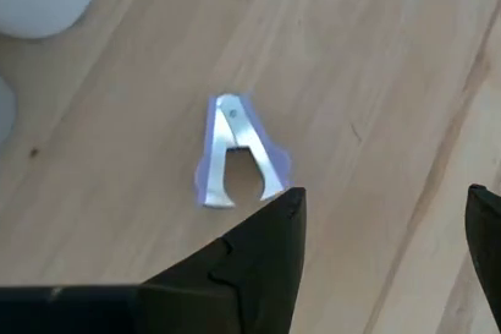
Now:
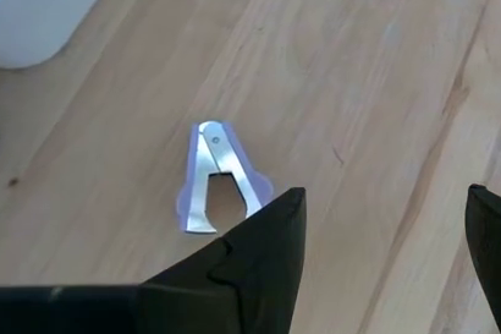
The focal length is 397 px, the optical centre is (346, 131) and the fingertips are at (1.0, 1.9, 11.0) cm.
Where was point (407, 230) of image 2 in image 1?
[425, 208]
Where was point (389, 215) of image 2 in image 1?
[407, 193]
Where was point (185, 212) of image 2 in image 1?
[204, 186]
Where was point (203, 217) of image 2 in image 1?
[221, 191]
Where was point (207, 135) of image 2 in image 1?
[224, 108]
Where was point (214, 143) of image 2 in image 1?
[232, 117]
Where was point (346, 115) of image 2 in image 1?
[364, 91]
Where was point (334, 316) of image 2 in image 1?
[350, 294]
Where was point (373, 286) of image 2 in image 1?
[389, 265]
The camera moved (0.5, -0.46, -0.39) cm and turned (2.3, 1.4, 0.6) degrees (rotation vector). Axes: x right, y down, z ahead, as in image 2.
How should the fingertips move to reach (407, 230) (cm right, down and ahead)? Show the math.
In image 1: (425, 208)
Lens distortion: small
Corrected for the turn = (425, 208) rotated by (-2.3, -1.4, -0.6) degrees = (416, 223)
Shift in x = 416 − 407 = 9 px, too small to triangulate
Depth ≈ 24.3 cm
Right of the camera = (x − centre x) × depth ÷ focal length = (407 − 346) × 24.3 ÷ 397 = 3.7 cm
Down from the camera = (y − centre y) × depth ÷ focal length = (230 − 131) × 24.3 ÷ 397 = 6.1 cm
Offset = (right, down, depth) − fingertips = (3.7, 6.1, 24.3) − (1.0, 1.9, 11.0) = (2.7, 4.2, 13.3) cm
Would the fingertips close on that exact spot? no
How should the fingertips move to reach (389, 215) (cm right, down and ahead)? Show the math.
In image 1: (407, 193)
Lens distortion: small
Corrected for the turn = (407, 193) rotated by (-2.3, -1.4, -0.6) degrees = (398, 209)
Shift in x = 398 − 389 = 9 px, too small to triangulate
Depth ≈ 23.9 cm
Right of the camera = (x − centre x) × depth ÷ focal length = (389 − 346) × 23.9 ÷ 397 = 2.6 cm
Down from the camera = (y − centre y) × depth ÷ focal length = (215 − 131) × 23.9 ÷ 397 = 5.1 cm
Offset = (right, down, depth) − fingertips = (2.6, 5.1, 23.9) − (1.0, 1.9, 11.0) = (1.6, 3.2, 12.9) cm
Would the fingertips close on that exact spot? no
